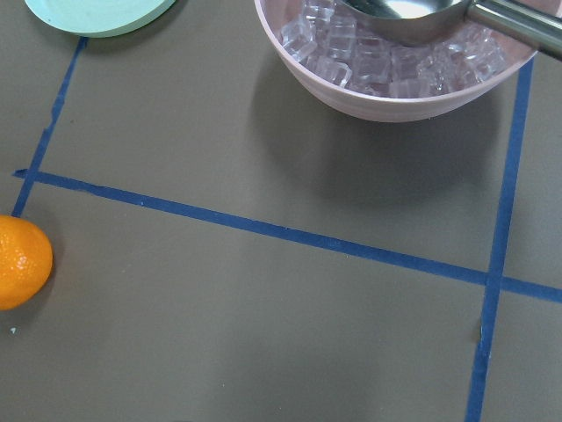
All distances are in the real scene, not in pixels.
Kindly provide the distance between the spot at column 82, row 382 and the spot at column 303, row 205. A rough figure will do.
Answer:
About 9in
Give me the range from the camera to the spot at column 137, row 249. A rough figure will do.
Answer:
About 13in
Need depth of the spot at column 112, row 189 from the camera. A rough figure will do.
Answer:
About 14in
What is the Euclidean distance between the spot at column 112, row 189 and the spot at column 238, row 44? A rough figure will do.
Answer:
About 7in
